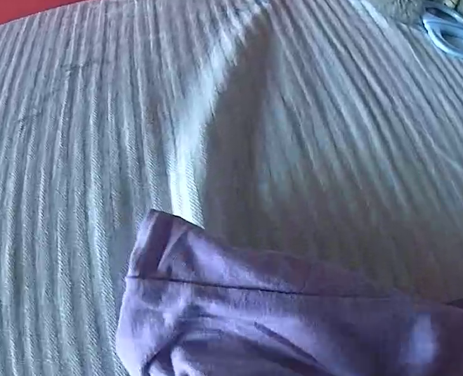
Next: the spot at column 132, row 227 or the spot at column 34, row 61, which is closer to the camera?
the spot at column 132, row 227
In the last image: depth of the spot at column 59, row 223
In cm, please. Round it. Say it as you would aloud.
sixteen centimetres
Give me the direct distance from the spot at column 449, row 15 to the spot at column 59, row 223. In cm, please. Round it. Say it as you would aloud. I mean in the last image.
thirty-one centimetres
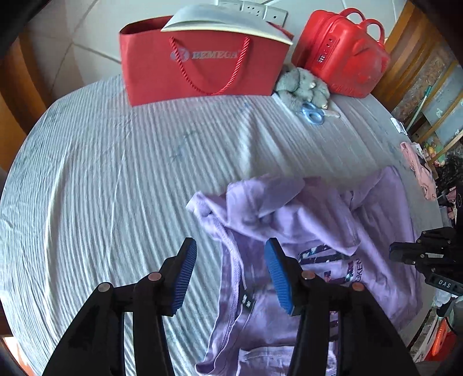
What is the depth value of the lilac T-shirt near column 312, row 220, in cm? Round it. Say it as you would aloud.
eighteen centimetres
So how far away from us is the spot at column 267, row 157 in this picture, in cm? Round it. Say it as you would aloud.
twenty-five centimetres
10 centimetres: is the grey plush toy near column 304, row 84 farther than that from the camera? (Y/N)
Y
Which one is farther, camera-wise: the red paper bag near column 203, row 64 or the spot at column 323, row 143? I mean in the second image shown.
the spot at column 323, row 143
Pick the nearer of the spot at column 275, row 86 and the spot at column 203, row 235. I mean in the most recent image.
the spot at column 203, row 235
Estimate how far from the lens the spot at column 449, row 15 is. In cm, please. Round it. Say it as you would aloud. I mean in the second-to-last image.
twenty-seven centimetres
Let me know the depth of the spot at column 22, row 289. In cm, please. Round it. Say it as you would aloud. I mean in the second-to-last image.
fourteen centimetres
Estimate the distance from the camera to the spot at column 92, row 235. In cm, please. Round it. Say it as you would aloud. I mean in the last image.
seventeen centimetres
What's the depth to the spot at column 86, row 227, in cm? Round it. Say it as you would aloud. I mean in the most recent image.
seventeen centimetres
